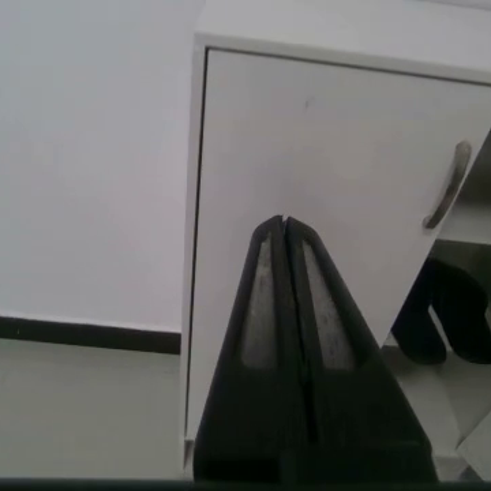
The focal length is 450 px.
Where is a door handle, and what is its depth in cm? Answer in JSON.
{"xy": [463, 149], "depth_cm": 34.6}
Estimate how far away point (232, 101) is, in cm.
32.0
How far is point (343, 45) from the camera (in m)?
0.309
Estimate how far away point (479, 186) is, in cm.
58.8
